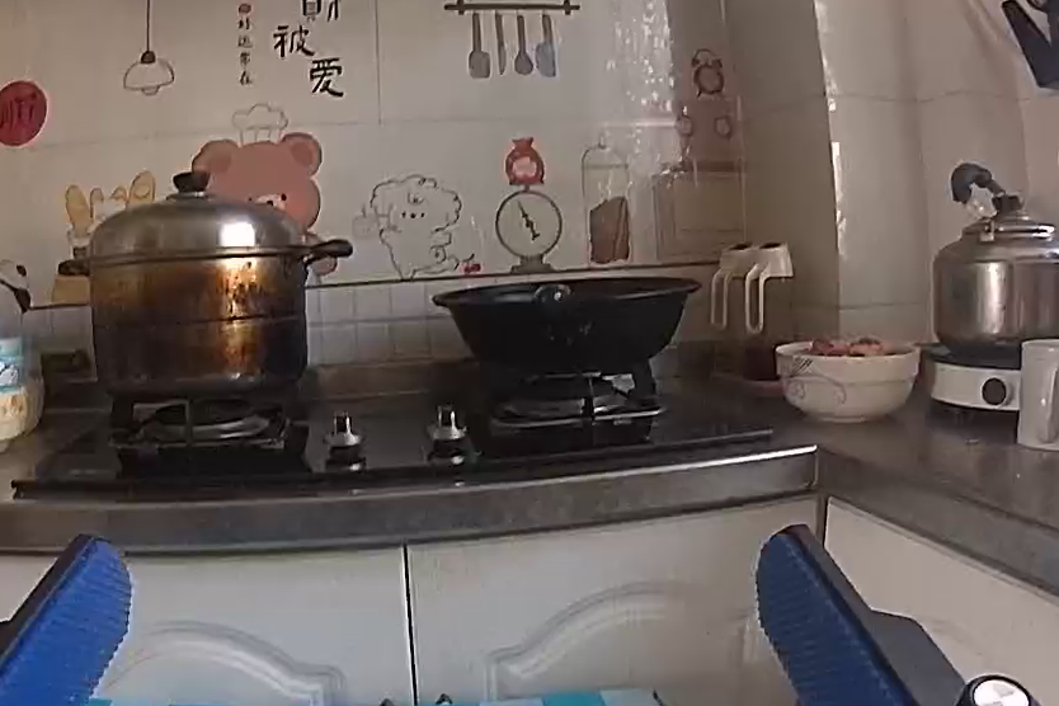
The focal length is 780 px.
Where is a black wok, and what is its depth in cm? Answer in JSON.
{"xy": [596, 324], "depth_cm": 81.7}
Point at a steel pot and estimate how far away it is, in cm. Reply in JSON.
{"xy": [193, 278], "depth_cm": 76.9}
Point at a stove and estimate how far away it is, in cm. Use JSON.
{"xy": [229, 445], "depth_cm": 79.3}
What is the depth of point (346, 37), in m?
1.14
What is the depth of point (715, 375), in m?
1.12
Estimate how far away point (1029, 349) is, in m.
0.58
